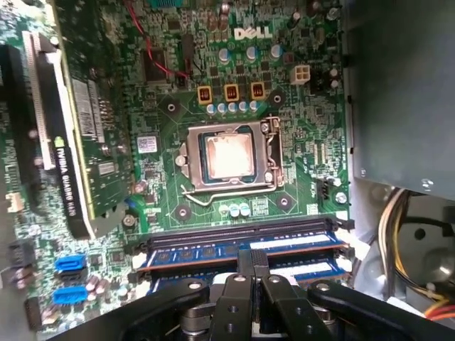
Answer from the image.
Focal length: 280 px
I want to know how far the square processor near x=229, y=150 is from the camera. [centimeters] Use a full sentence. Relative to the camera, the square processor near x=229, y=150 sits at a depth of 19.8 centimeters.
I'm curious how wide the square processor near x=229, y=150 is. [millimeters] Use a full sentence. To grasp the square processor near x=229, y=150, the gripper must open about 32 millimeters.
